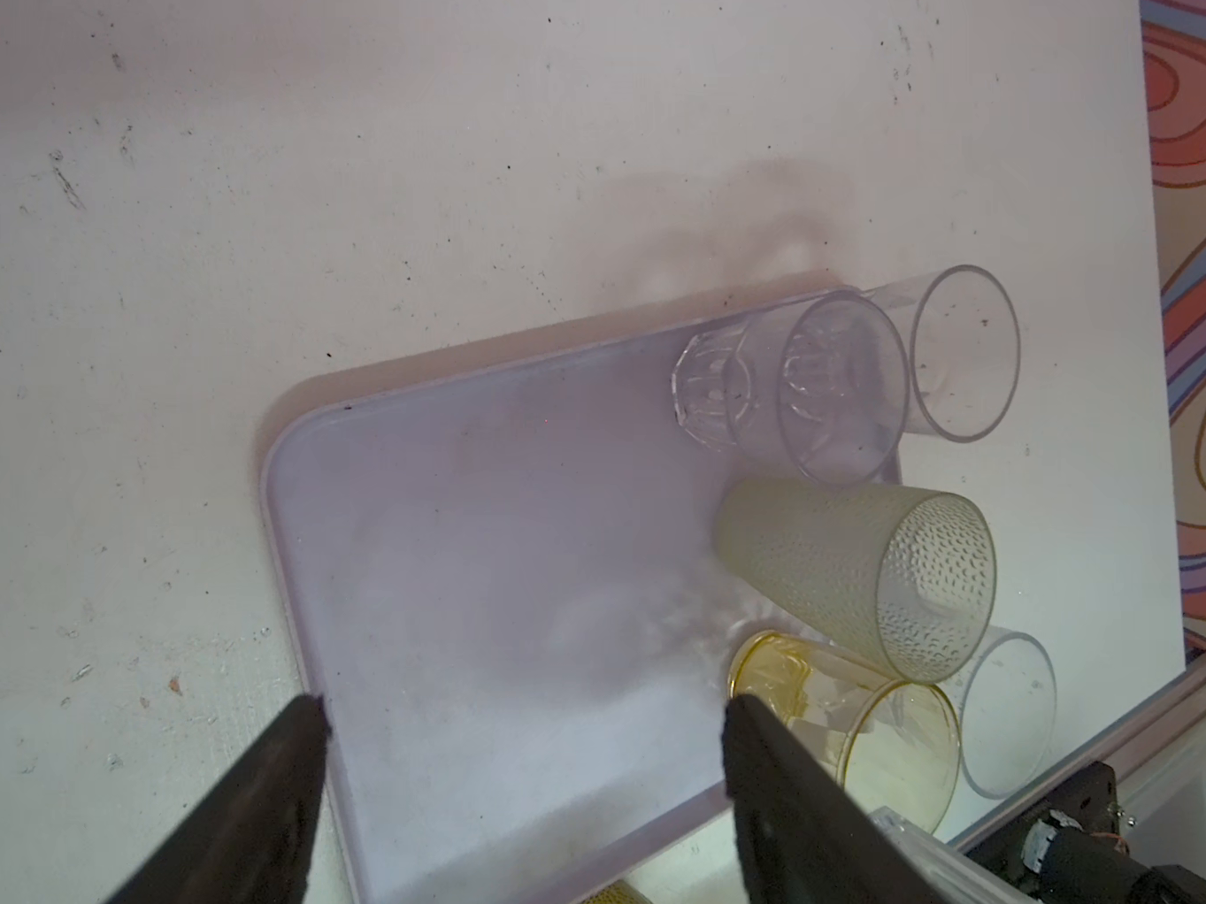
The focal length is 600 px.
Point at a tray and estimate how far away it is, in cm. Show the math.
Position in the image: (522, 617)
Opposite edges: (493, 368), (609, 881)
Size in the image = sqrt((609 - 493)^2 + (881 - 368)^2) = 526 px
True size: about 26.9 cm
Distance from the camera = focal length * true size / size in the image = 600 * 26.9 / 526 = 30.7 cm
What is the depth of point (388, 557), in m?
0.282
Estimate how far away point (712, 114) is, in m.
0.347
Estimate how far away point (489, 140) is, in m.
0.298
